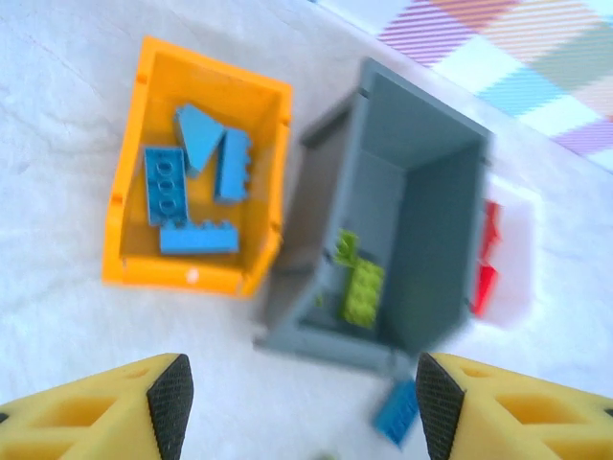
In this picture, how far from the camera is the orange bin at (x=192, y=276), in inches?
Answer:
11.7 inches.
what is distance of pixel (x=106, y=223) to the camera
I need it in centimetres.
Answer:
24.5 centimetres.
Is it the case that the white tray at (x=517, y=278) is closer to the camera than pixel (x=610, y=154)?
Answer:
Yes.
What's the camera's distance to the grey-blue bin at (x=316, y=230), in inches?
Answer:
11.5 inches.
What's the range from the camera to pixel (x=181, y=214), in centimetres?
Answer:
31.7 centimetres.
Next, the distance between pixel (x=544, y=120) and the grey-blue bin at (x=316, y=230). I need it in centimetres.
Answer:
47.8 centimetres.
